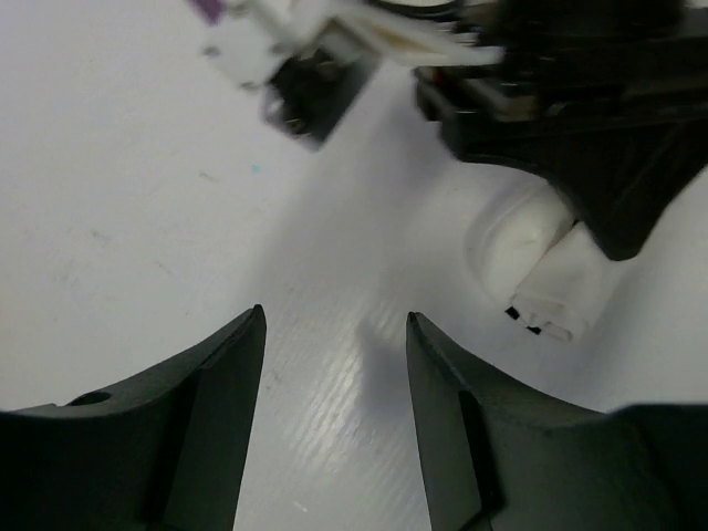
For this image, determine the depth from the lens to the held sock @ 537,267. Roughly 22.7 cm.
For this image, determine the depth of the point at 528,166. Roughly 14.4 cm.
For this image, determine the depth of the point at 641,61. Roughly 11.8 cm.
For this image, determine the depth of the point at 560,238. Roughly 22.7 cm.
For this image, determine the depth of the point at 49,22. Roughly 33.2 cm.
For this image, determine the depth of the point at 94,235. Roughly 29.1 cm.
